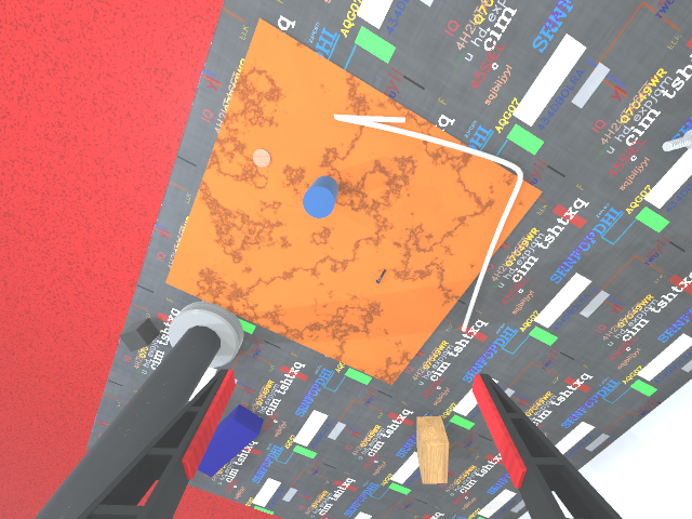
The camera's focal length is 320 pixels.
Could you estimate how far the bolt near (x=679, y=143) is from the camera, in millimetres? 311mm.
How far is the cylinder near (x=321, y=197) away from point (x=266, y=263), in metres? 0.138m.
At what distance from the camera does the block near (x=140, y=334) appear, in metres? 0.401m.
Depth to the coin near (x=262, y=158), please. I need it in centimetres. 33.7cm.
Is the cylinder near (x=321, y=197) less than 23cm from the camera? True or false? False.
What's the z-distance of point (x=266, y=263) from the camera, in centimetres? 38.5cm.
